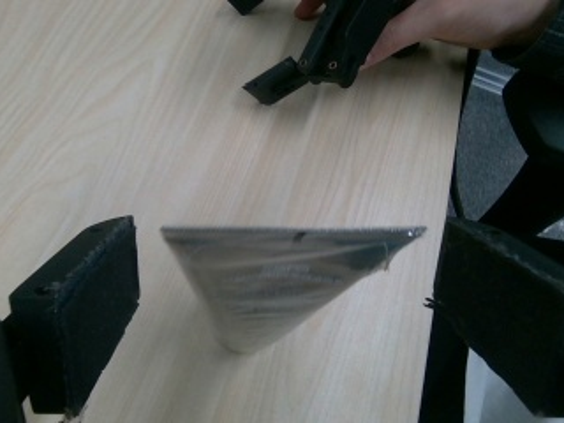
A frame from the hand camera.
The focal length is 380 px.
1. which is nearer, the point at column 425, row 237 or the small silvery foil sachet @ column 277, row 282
the small silvery foil sachet @ column 277, row 282
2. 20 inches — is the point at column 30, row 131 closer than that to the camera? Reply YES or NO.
YES
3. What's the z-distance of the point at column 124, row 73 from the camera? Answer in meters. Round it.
0.27 meters
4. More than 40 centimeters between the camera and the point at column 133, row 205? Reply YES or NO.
NO
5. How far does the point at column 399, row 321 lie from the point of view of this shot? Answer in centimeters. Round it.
24 centimeters
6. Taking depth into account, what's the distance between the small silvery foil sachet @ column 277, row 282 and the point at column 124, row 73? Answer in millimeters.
235 millimeters
